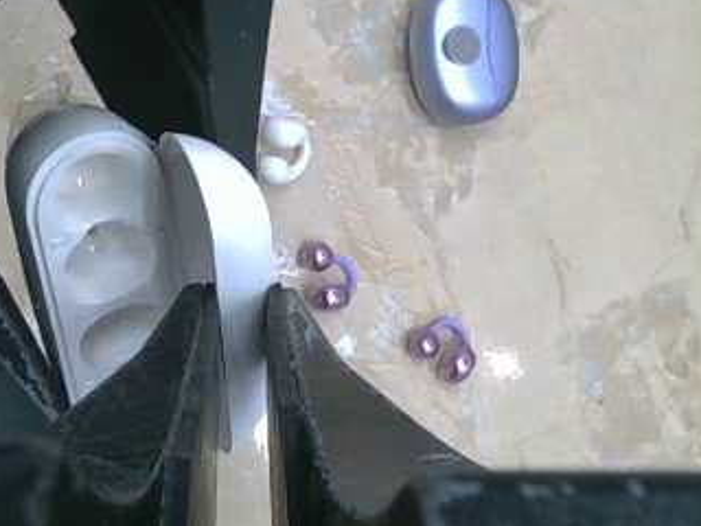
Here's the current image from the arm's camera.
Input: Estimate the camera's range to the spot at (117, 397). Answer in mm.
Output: 92 millimetres
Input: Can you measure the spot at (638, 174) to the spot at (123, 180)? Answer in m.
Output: 0.347 metres
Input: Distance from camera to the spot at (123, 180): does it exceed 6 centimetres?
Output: Yes
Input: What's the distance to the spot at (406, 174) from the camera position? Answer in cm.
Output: 38.7 centimetres
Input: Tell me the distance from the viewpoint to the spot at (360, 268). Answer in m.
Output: 0.380 metres
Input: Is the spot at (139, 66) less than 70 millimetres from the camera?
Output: No
